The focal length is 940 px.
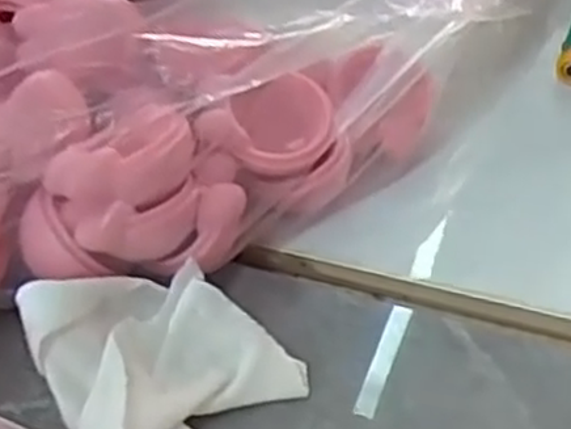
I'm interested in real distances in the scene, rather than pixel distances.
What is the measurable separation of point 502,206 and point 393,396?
0.07m

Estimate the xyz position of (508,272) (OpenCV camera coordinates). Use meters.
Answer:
(0.057, 0.015, 0.236)

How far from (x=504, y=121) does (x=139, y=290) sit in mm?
118

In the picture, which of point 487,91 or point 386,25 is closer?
point 386,25

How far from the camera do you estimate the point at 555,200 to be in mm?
254

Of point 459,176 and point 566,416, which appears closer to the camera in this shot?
point 566,416

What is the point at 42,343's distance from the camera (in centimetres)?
20.6

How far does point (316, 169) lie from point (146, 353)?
0.202ft

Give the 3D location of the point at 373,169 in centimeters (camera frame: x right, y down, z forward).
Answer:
(2.4, -1.2, 25.5)

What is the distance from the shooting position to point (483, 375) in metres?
0.22

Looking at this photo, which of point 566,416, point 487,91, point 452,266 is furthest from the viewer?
point 487,91

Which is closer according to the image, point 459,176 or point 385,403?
point 385,403

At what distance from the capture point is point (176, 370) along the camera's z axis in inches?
8.46

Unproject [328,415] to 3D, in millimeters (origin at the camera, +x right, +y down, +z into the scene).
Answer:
(10, 46, 215)

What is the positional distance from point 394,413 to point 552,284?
2.15 inches

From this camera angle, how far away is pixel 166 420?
0.681 feet

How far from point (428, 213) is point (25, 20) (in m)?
0.12

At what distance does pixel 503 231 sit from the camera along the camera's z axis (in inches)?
9.75

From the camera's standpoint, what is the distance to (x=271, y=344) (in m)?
0.22

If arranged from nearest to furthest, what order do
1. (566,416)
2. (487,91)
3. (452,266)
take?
(566,416)
(452,266)
(487,91)

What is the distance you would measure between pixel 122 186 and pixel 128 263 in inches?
0.79

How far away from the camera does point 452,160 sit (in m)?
0.26

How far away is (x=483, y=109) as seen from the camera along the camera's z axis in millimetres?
274
